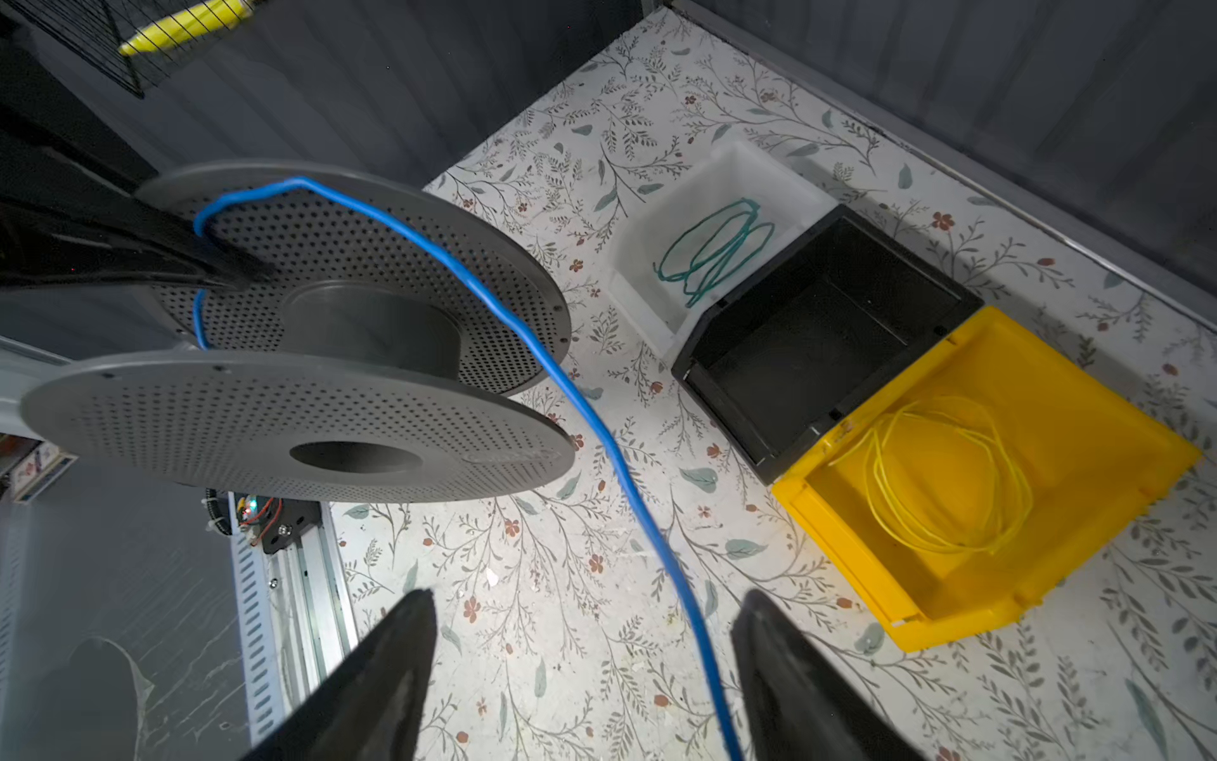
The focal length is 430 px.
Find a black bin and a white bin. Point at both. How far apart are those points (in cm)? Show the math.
Black bin: at (824, 344), depth ≈ 38.0 cm
White bin: at (724, 178), depth ≈ 41.6 cm
Gap across the image ≈ 17.2 cm
Depth gap = 41.6 − 38.0 = 3.6 cm
Distance = √(gap across the image² + depth gap²) = √(17.2² + 3.6²) = 17.6 cm
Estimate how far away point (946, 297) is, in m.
0.30
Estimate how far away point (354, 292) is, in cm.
18.3
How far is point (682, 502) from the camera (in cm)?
37.0
